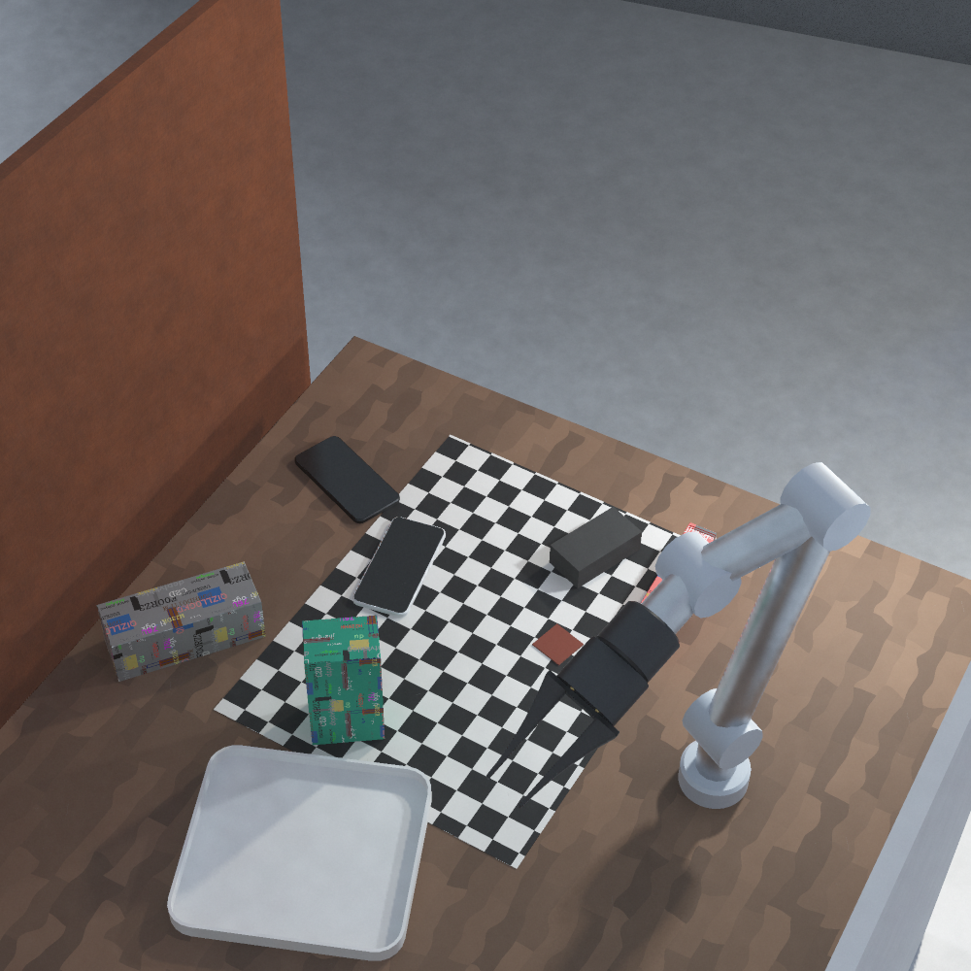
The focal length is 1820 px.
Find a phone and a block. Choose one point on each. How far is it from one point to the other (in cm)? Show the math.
Phone: at (399, 567), depth ≈ 236.4 cm
Block: at (595, 547), depth ≈ 235.7 cm
Gap in the image plane ≈ 25.6 cm
Depth gap = 236.4 - 235.7 = 0.7 cm
Total distance = √(gap in the image plane² + depth gap²) = √(25.6² + 0.7²) = 25.6 cm
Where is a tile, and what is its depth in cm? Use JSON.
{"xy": [557, 644], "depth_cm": 228.9}
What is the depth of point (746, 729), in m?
2.040
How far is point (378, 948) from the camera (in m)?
1.998
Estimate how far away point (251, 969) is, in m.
1.983
